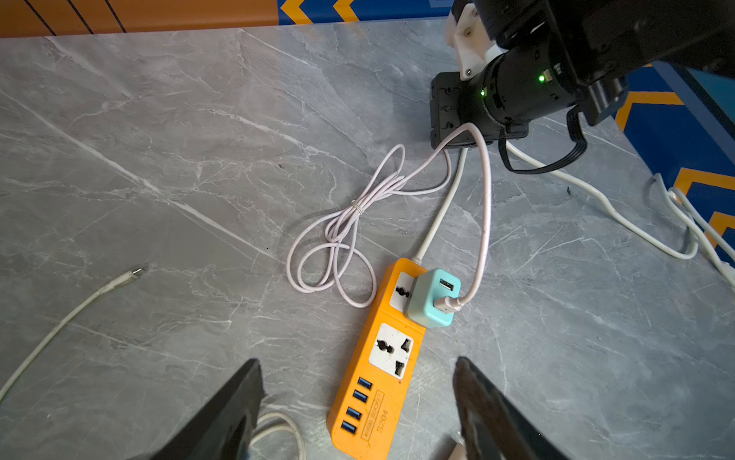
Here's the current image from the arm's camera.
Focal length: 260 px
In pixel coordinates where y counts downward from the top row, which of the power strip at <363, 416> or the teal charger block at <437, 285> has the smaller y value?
the teal charger block
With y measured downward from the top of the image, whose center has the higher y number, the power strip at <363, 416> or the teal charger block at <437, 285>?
the power strip
